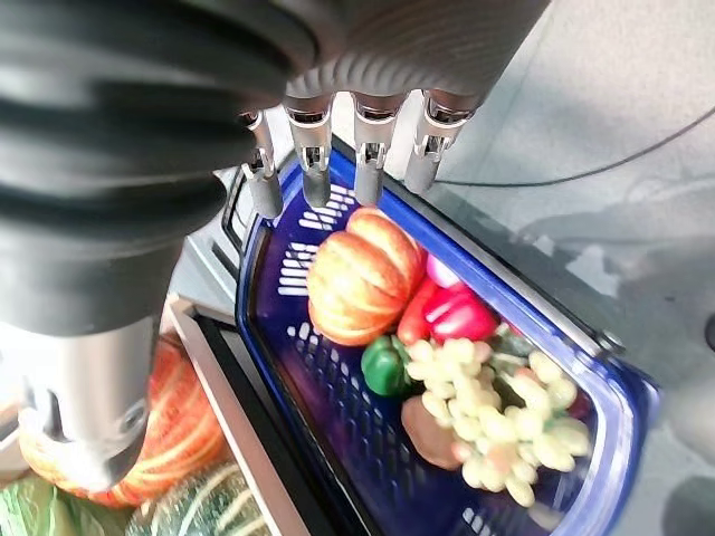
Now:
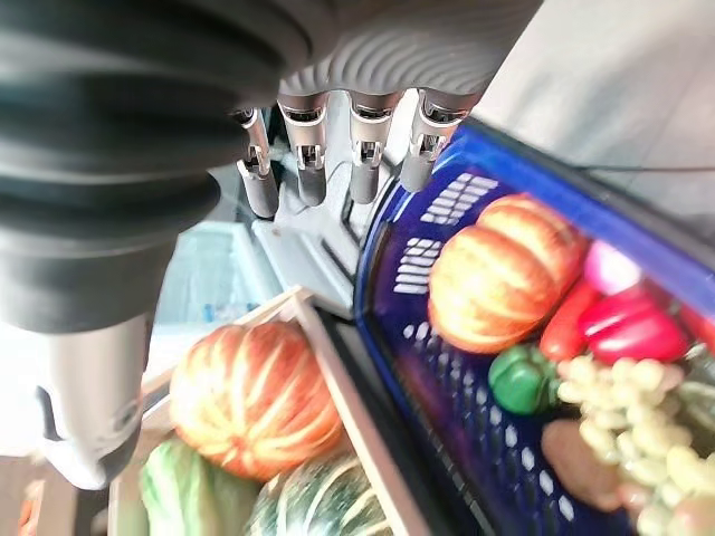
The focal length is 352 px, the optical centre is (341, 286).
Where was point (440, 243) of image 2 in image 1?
[315, 247]
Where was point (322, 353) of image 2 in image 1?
[199, 362]
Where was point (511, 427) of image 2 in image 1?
[377, 408]
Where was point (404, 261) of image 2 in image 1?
[286, 265]
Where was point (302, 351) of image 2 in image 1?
[177, 362]
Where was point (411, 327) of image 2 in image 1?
[292, 328]
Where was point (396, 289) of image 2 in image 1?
[280, 292]
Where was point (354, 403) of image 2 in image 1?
[231, 407]
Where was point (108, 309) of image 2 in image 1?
on the gripper
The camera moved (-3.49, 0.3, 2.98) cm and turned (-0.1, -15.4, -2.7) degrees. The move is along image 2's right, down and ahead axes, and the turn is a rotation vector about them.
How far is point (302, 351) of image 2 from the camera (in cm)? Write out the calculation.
Same point in image 1: (177, 362)
Lens distortion: small
Without the rotation = (177, 362) rotated by (0.1, 15.4, 2.7) degrees = (279, 350)
Disparity in x = 279 - 302 = -23 px
Pixels from centre = 279 - 341 = -62 px
Depth = (focal length × move right - pixels from centre × move ahead) / disparity = (352 × (-3.49) - (-62) × 2.98) / (-23) = (-1228.48 - (-184.76)) / (-23) = -1043.72 / (-23) = 45.4 cm
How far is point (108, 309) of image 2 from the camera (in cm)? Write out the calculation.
Same point in image 1: it moves with the camera, so can't triangulate
Estimated depth ≈ 6.4 cm
